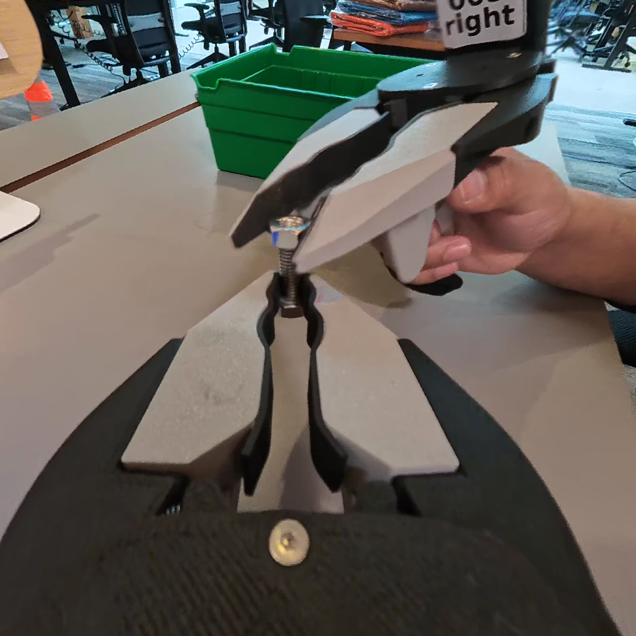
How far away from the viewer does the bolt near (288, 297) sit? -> 131 millimetres
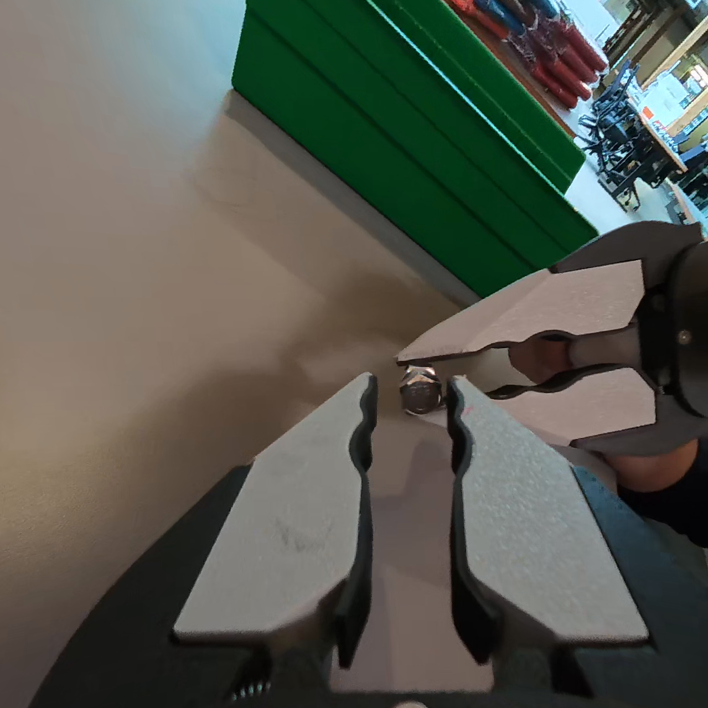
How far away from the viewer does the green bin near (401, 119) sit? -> 329 millimetres
